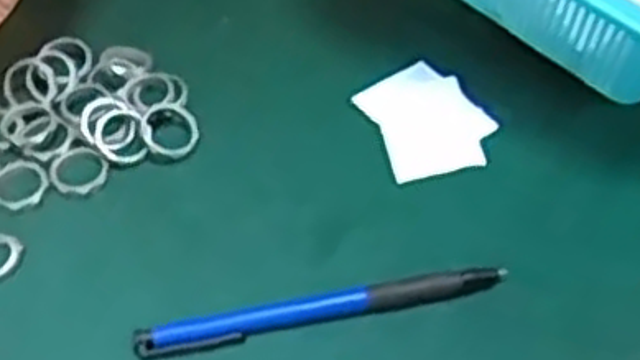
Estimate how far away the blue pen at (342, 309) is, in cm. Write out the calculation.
Opposite edges: (133, 348), (506, 273)
True span parallel to the image plane ≈ 14.3 cm
Span in pixels = sqrt((506 - 133)^2 + (348 - 273)^2) = 380 px
Focal length ≈ 1080 px
Depth = focal length * true span / span in pixels = 1080 * 14.3 / 380 = 40.6 cm
